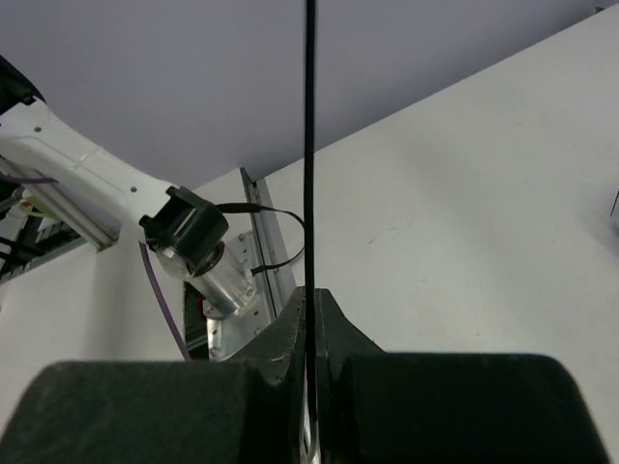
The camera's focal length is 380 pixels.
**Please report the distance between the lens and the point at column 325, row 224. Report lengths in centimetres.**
It's roughly 56cm from the lens.

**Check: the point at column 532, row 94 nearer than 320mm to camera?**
No.

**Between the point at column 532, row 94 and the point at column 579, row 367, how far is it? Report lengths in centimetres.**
Close to 44cm.

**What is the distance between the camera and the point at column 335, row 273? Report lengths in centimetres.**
The camera is 49cm from the point at column 335, row 273.

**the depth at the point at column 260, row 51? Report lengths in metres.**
The point at column 260, row 51 sits about 0.60m away.

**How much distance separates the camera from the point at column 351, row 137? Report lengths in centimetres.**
I'd estimate 68cm.

